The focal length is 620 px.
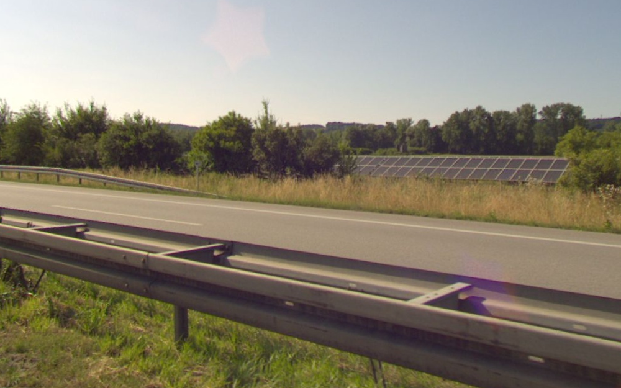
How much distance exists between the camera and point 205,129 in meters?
35.9

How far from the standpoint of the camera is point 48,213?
49.0 feet

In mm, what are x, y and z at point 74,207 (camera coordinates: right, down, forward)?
(-6537, 375, 16959)

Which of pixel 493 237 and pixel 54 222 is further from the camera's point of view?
pixel 54 222

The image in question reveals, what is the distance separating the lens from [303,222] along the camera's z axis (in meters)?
14.3

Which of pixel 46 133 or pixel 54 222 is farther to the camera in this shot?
pixel 46 133

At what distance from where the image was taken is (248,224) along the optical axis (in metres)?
13.3

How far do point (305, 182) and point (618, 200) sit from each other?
14.7m

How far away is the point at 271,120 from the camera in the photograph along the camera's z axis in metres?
36.7

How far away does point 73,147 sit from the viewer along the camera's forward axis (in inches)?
1764

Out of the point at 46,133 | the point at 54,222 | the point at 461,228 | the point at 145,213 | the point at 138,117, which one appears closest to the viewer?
the point at 54,222

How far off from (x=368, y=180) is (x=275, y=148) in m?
7.22

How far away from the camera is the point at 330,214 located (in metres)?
16.8

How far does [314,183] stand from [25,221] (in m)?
16.0

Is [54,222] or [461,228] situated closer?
[54,222]

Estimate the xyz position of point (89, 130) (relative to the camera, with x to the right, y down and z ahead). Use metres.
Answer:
(-18.25, -5.02, 49.94)

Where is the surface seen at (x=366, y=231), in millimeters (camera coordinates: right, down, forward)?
(1085, 718, 12531)

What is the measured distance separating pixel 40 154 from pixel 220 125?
19231mm

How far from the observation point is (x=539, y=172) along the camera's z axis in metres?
42.3

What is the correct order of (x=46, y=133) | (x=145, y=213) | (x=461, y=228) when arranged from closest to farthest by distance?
(x=461, y=228)
(x=145, y=213)
(x=46, y=133)

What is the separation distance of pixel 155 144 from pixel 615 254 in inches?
1284

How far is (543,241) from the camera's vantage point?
11.9m

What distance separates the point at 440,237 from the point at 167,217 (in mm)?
6440
